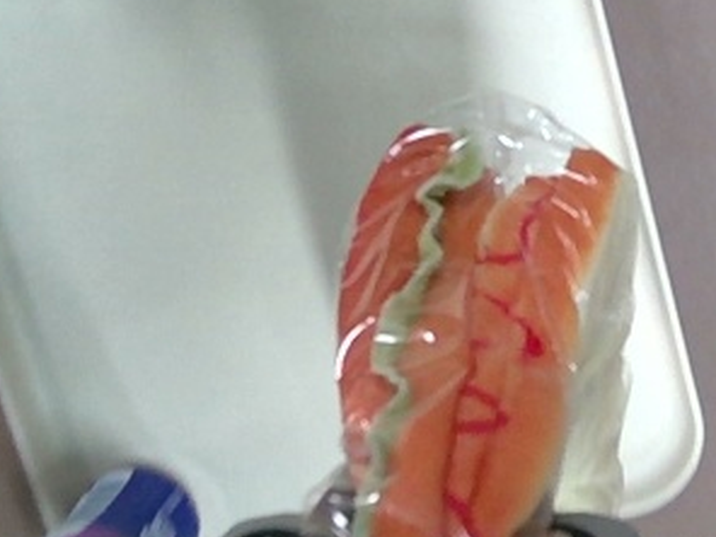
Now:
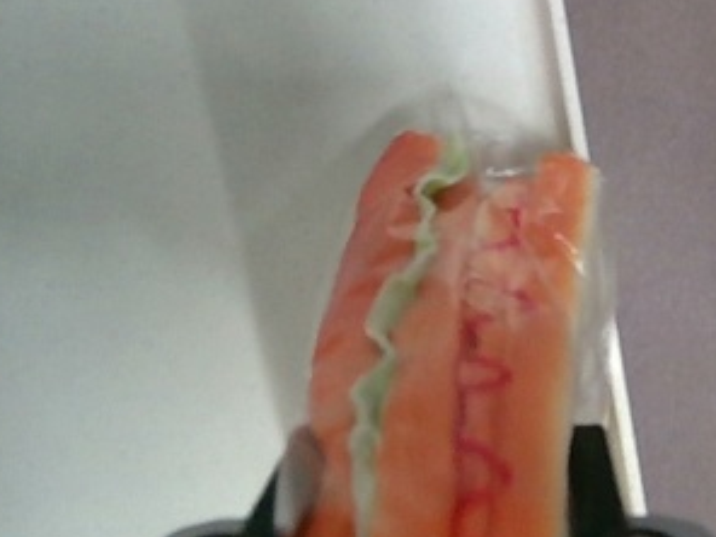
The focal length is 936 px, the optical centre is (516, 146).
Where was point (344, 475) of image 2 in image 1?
moved
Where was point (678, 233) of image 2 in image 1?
out of view
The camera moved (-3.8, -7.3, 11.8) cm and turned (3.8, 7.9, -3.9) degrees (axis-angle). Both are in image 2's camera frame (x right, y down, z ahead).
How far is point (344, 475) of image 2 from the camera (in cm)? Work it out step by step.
In image 1: it moved, so can't triangulate
Depth by eye ≈ 12.7 cm
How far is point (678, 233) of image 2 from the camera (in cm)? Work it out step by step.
In image 1: out of view, so can't triangulate
Depth by eye ≈ 23.4 cm
